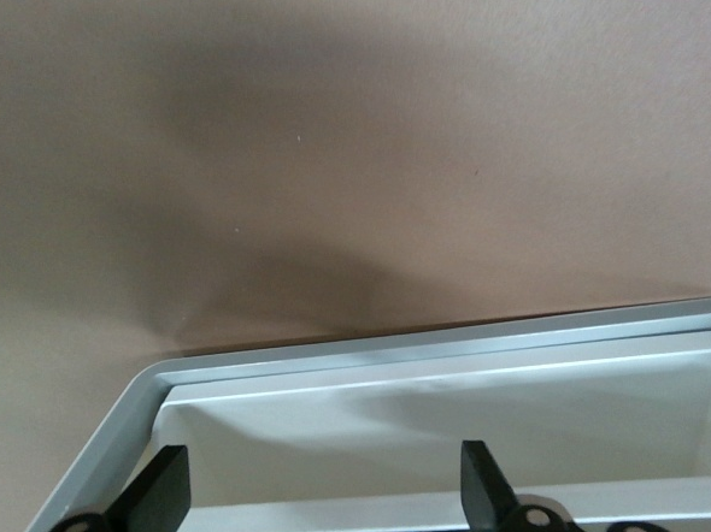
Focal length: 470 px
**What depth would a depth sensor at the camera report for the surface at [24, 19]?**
6.5 inches.

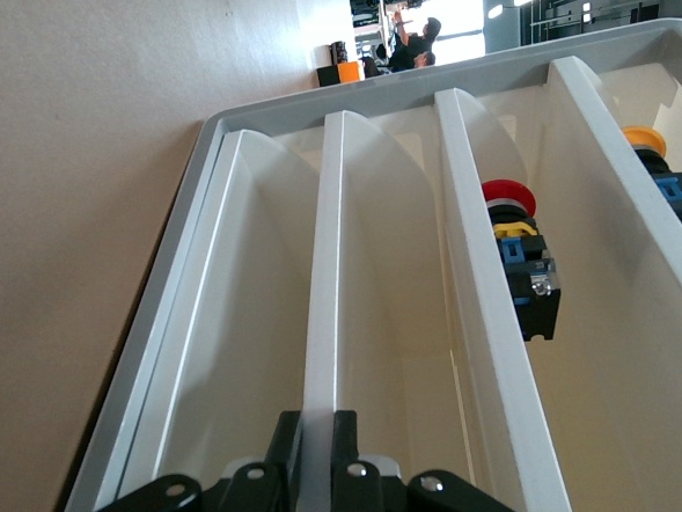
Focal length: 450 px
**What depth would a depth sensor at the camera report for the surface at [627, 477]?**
8.6 inches.

